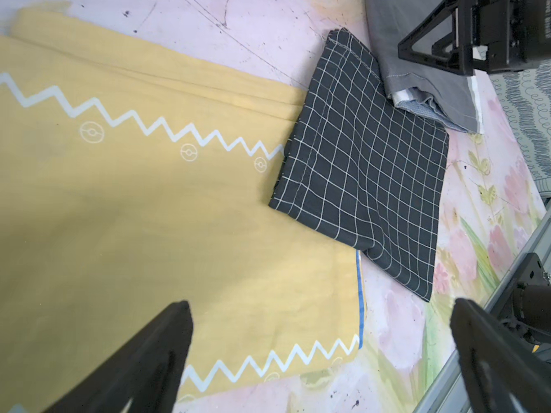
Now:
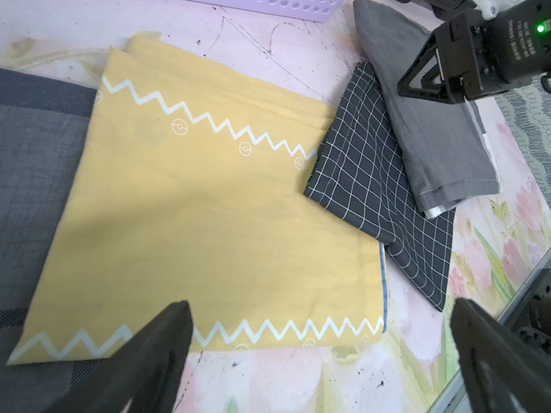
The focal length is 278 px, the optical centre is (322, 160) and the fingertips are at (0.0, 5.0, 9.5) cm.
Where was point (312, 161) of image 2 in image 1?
[276, 161]
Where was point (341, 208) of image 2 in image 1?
[313, 218]
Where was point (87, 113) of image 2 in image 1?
out of view
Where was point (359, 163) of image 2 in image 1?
[333, 159]
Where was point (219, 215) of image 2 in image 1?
[153, 239]
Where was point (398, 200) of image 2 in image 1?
[378, 198]
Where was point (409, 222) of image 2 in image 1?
[391, 223]
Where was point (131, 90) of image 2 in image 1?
[11, 87]
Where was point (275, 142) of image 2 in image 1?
[228, 141]
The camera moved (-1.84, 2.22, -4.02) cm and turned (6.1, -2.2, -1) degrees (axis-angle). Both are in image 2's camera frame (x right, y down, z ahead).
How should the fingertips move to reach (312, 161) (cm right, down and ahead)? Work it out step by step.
Match in image 1: (276, 161)
Lens distortion: small
Corrected for the turn = (276, 161) rotated by (-6.1, 2.2, 1) degrees = (286, 190)
Parallax in y = 190 - 161 = 29 px
Pixels from centre = 190 - 160 = 30 px
Depth = (focal length × move down - pixels from centre × move ahead) / parallax = (278 × 2.22 - 30 × (-4.02)) / 29 = (617.16 - (-120.6)) / 29 = 737.76 / 29 = 25.4 cm
Right of the camera = (x - centre x) × depth / focal length = (312 - 322) × 25.4 / 278 = -0.9 cm
Down from the camera = (y - centre y) × depth / focal length = (161 - 160) × 25.4 / 278 = 0.1 cm
Offset = (right, down, depth) - fingertips = (-0.9, 0.1, 25.4) - (0.0, 5.0, 9.5) = (-0.9, -4.9, 15.9) cm
Between the fingers? no
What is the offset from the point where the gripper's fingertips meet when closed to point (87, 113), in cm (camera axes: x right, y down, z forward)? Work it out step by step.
Match in image 1: out of view, so can't triangulate
Estimated depth ≈ 17.9 cm
Right of the camera ≈ -15.1 cm
Down from the camera ≈ -2.8 cm
Offset = (right, down, depth) - fingertips = (-15.1, -2.8, 17.9) - (0.0, 5.0, 9.5) = (-15.1, -7.8, 8.4) cm
Between the fingers? no
